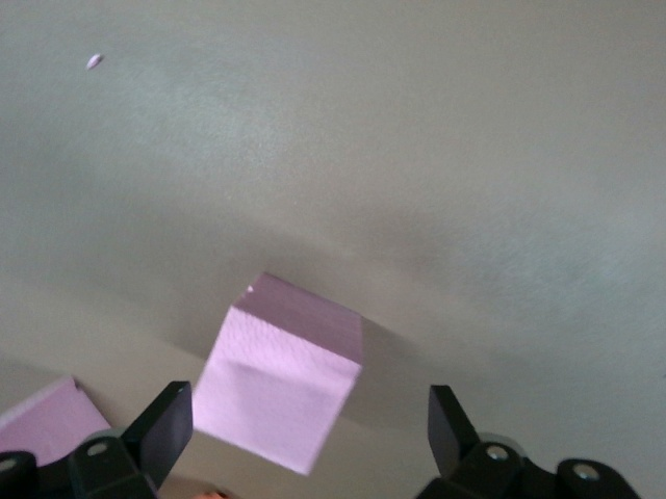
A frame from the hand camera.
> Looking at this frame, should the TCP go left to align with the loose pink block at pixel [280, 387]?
yes
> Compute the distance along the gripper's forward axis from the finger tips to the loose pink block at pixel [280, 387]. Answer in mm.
about 9 millimetres
